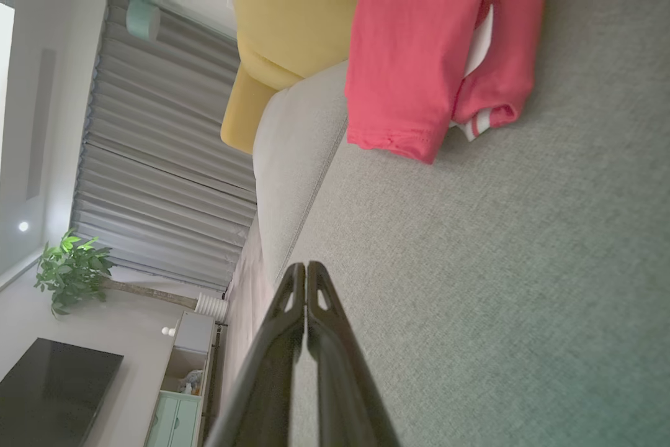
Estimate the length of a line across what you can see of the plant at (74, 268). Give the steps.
Physical span ≈ 77.8 cm
Opposite edges: (64, 314), (81, 239)
Span in pixels = √((81 − 64)² + (314 − 239)²) = 77 px
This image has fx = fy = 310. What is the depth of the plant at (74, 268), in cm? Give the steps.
Distance = focal length × physical span / span in pixels = 310 × 77.8 / 77 = 313.2 cm
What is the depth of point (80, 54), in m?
2.891
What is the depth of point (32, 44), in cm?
243.7
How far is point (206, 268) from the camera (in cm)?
410.3
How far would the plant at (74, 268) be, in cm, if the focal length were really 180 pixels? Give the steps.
Distance = focal length × physical span / span in pixels = 180 × 77.8 / 77 = 181.9 cm
